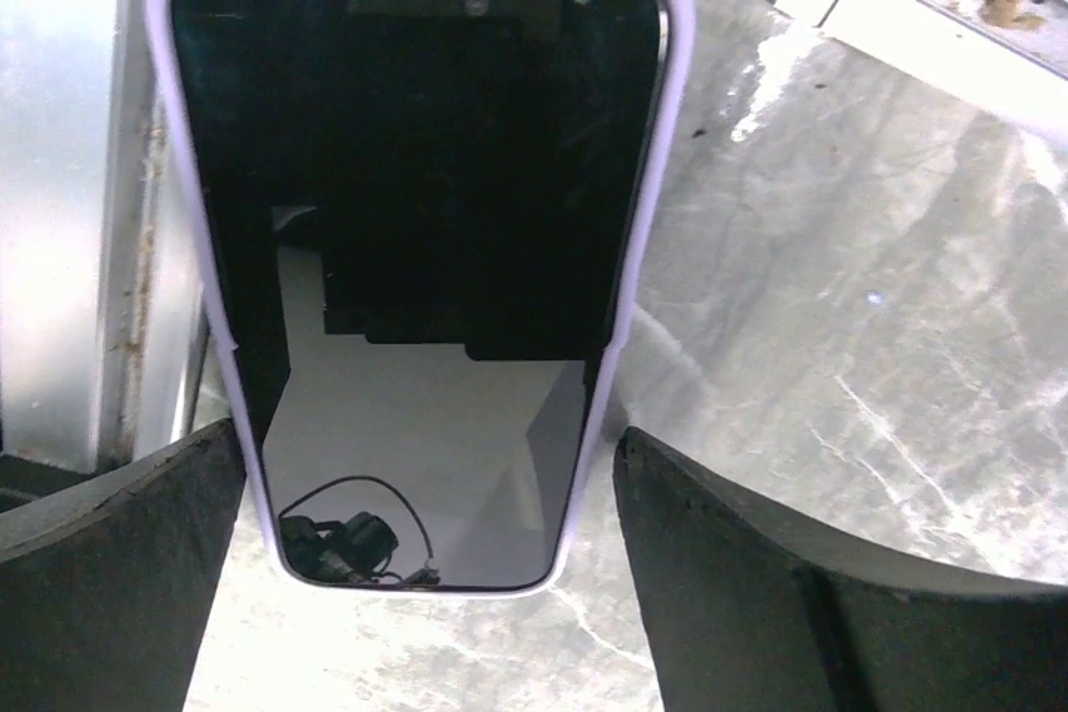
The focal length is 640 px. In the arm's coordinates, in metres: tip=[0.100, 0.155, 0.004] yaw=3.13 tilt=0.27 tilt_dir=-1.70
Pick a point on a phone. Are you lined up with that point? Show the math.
Phone: at (419, 140)
Where the gripper would land: (429, 435)
Offset right in the image ≈ -0.001 m
Offset up in the image ≈ 0.071 m
Image right, in the arm's axes = (cos(yaw), sin(yaw)) = (cos(3.13), sin(3.13)) = (-1.000, 0.012)
Image up, in the arm's axes = (-sin(yaw), cos(yaw)) = (-0.012, -1.000)
Move = offset right * image right + offset up * image up = -0.001 * (-1.000, 0.012) + 0.071 * (-0.012, -1.000) = (0.000, -0.071) m
Goal = tip + move = (0.100, 0.155) + (0.000, -0.071) = (0.100, 0.084) m
Length of the move = sqrt(0.000^2 + (-0.071)^2) = 0.071 m
Lined up (within 0.02 m)? 0.071 >= 0.02, so no
